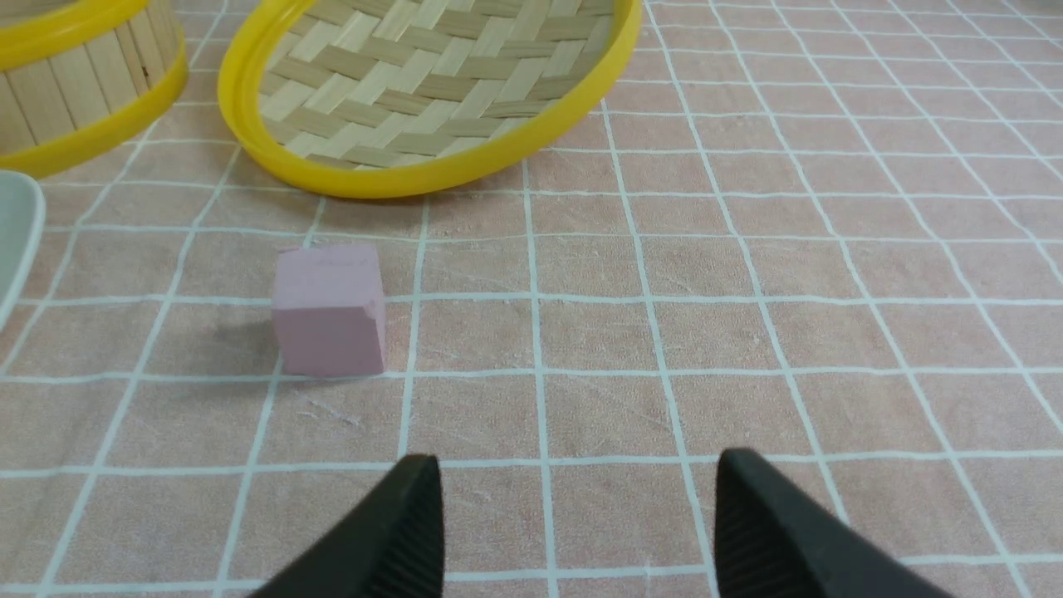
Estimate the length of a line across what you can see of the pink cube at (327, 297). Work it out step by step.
Real span ≈ 4.7 cm
Edge pixels: (325, 247), (331, 376)
Span in pixels = √((331 - 325)² + (376 - 247)²) = 129 px
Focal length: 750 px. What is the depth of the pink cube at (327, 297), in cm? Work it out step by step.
Depth = focal length × real span / span in pixels = 750 × 4.7 / 129 = 27.3 cm
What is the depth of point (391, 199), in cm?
36.0
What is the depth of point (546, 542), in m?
0.233
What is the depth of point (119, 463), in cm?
24.7
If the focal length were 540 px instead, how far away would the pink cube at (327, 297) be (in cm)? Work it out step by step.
Depth = focal length × real span / span in pixels = 540 × 4.7 / 129 = 19.7 cm
